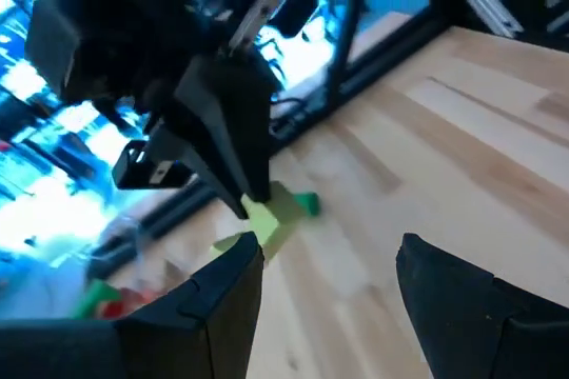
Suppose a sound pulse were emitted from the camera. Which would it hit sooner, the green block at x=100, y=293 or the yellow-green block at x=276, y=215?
The yellow-green block.

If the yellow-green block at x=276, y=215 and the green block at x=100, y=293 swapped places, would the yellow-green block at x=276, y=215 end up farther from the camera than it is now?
Yes.

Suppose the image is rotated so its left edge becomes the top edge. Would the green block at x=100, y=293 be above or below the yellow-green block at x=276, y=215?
Above.

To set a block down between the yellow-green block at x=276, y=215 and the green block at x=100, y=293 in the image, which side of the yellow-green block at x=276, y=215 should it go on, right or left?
Left.

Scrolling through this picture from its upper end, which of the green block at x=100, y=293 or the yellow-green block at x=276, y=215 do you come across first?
The yellow-green block.

